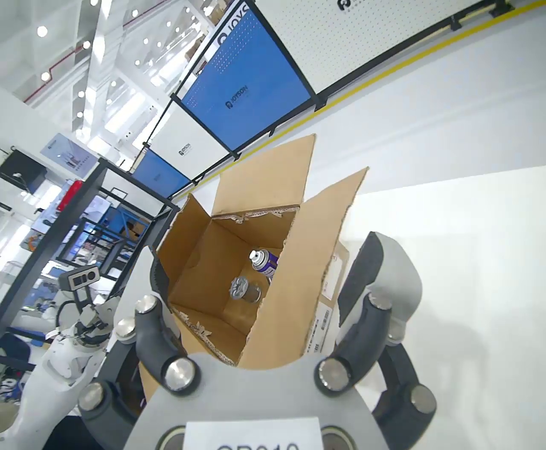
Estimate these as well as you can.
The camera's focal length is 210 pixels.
From the camera's point of view, how much farther is the box seen at (199, 255) than the spray can seen at (262, 262)?
3.3 inches.
Between the spot at (286, 117) and the spot at (397, 75), which is nearer the lens?
The spot at (397, 75).
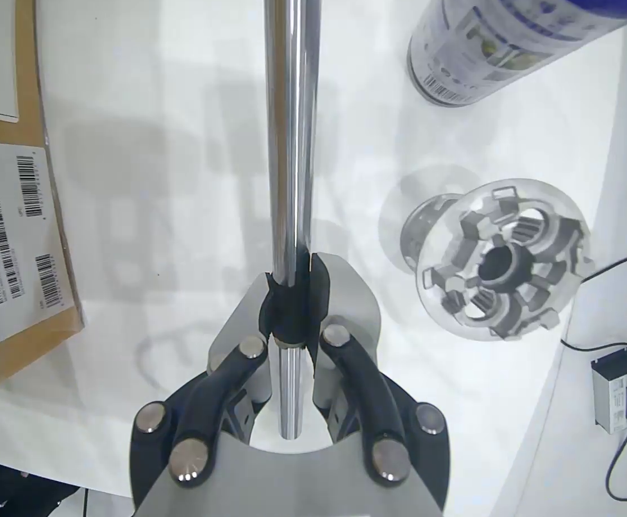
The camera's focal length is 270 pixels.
From the camera's point of view, how much farther is the spot at (354, 396) than the spot at (181, 472)?
0.8 inches.
Between the spot at (239, 481) and the spot at (582, 367), which is nearer the lens?
The spot at (239, 481).
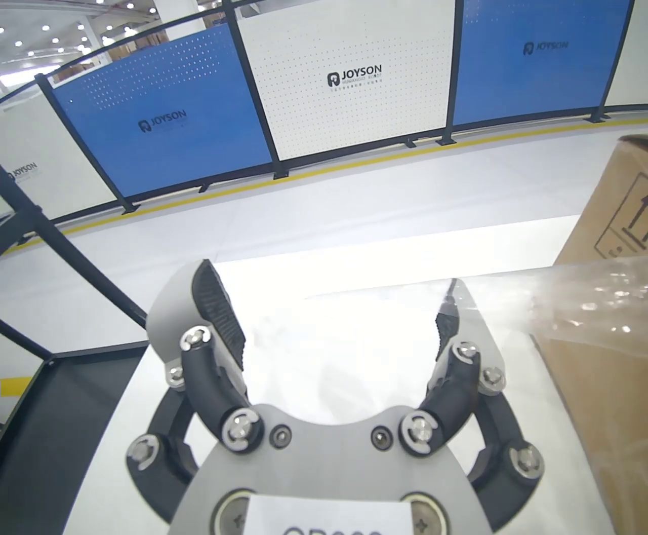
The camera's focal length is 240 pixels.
From the camera's point of view, how much farther is the spot at (558, 80) than the spot at (376, 367)?
61.6 inches.
Between the spot at (311, 109) and the spot at (114, 356), which is nearer the lens?
The spot at (114, 356).
